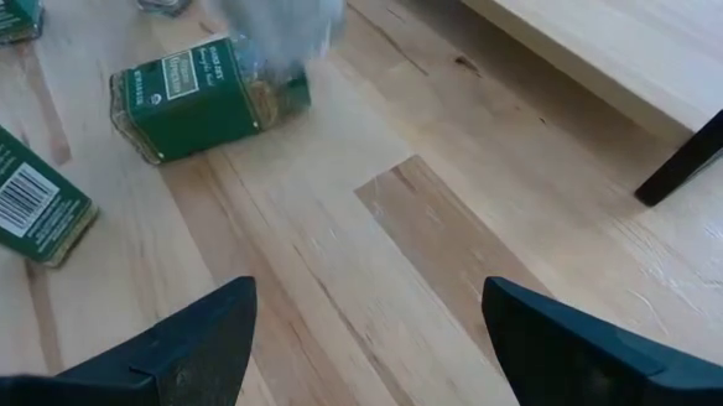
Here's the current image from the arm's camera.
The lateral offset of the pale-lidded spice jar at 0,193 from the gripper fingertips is 0.16 m to the left.
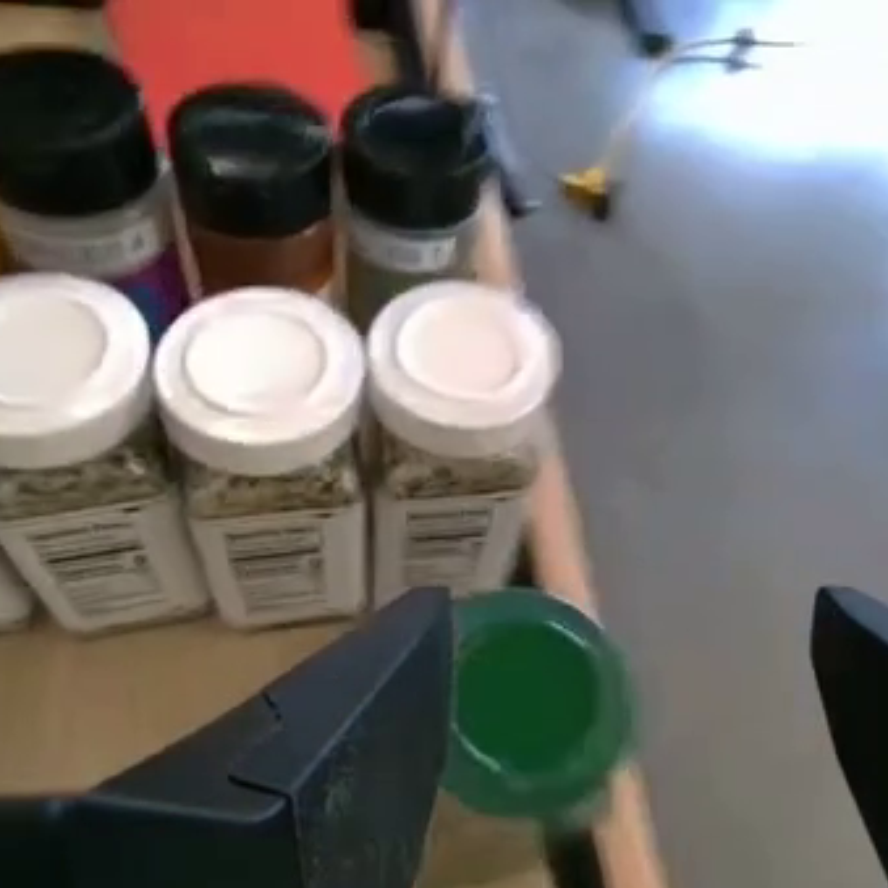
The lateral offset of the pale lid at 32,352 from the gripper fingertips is 0.12 m to the left.
